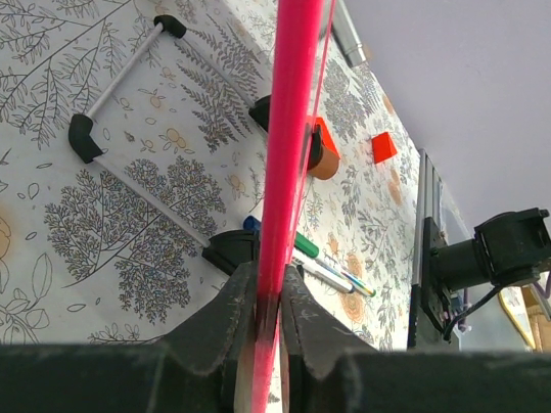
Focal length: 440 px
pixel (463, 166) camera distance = 0.863 meters
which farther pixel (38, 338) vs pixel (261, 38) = Pixel (261, 38)
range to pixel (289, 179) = 0.087 meters
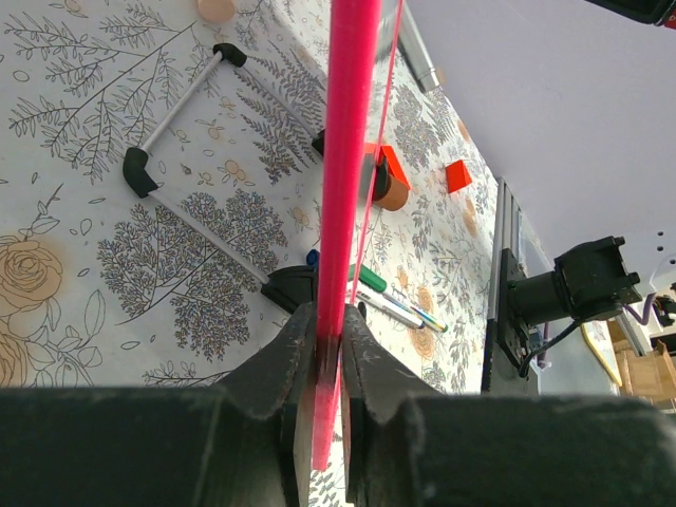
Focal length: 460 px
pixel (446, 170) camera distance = 0.613 meters
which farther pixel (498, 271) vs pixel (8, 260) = Pixel (498, 271)
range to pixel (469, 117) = 0.799 meters
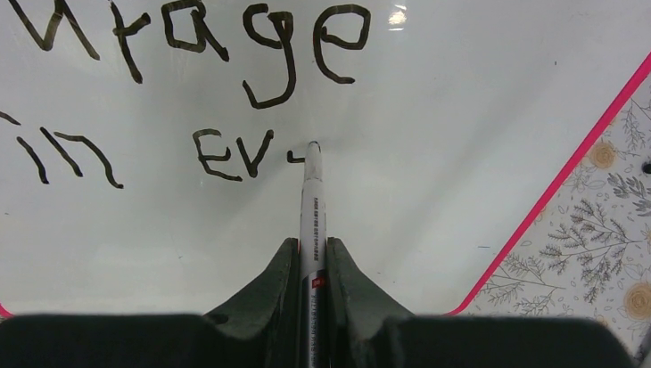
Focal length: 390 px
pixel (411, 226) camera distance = 0.236 meters
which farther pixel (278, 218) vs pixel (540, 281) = Pixel (540, 281)
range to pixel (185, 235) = 0.222 meters
